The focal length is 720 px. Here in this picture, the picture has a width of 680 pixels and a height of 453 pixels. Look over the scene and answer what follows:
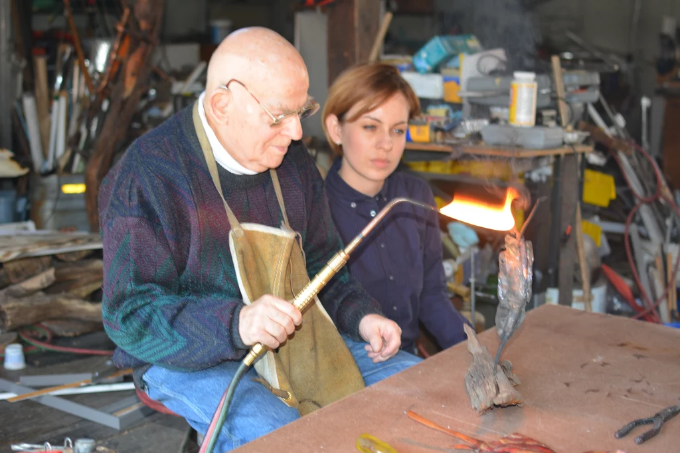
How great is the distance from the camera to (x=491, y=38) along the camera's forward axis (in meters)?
6.47

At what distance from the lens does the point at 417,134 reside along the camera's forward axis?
3895mm

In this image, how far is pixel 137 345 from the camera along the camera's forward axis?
72.4 inches

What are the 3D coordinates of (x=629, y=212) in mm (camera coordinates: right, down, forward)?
(2141, -101, 5305)

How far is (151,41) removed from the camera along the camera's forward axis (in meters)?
4.92

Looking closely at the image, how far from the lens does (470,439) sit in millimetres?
1389

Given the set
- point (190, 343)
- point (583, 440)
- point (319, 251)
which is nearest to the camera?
point (583, 440)

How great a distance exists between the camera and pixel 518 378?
1.72m

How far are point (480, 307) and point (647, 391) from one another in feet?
7.05

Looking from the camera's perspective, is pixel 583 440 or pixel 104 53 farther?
pixel 104 53

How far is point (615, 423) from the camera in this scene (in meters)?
1.49

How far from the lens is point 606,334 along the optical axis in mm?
2068

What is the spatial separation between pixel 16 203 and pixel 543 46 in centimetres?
590

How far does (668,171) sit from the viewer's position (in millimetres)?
7082

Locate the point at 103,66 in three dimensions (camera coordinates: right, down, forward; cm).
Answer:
(-228, -155, 691)

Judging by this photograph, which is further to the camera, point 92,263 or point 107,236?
point 92,263

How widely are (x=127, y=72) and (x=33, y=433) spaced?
109 inches

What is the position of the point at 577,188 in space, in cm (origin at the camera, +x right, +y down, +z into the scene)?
(120, -19, 362)

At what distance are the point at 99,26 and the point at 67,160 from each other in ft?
9.32

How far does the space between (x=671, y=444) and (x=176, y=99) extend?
496 cm

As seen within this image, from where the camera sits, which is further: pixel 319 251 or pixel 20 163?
pixel 20 163

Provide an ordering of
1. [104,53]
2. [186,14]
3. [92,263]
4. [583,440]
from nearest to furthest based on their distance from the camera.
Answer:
[583,440] → [92,263] → [104,53] → [186,14]

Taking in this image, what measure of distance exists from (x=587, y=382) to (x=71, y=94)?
17.6 ft
